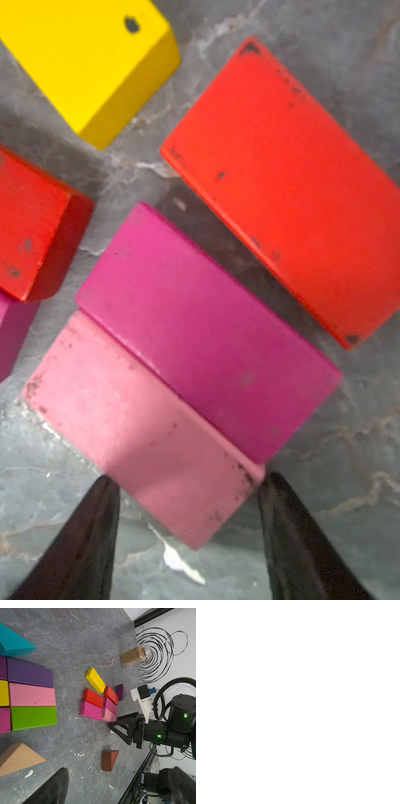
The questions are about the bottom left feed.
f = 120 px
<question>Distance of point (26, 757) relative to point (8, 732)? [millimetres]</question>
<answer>About 37 millimetres</answer>
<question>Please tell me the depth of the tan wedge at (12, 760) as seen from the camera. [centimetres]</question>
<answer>About 15.2 centimetres</answer>
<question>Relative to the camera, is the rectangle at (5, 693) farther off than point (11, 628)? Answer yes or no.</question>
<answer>No</answer>
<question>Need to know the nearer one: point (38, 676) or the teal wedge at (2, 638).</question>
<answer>The teal wedge at (2, 638)</answer>
